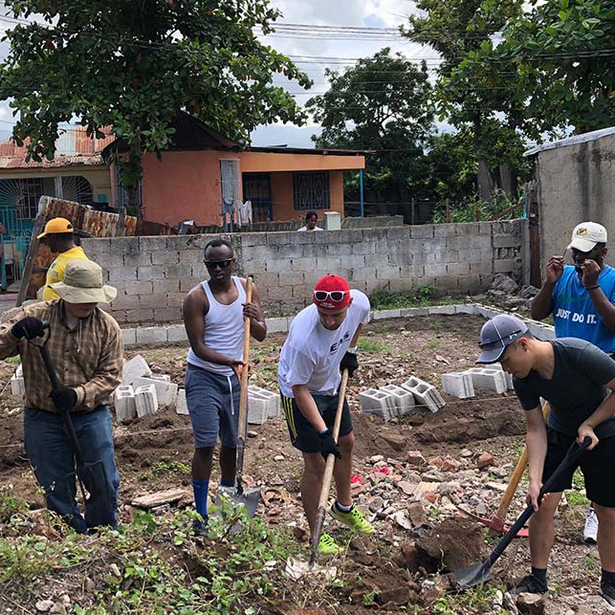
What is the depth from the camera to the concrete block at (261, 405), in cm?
632.0
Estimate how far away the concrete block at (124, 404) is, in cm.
640.6
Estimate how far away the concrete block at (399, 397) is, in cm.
652.7
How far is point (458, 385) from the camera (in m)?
6.891
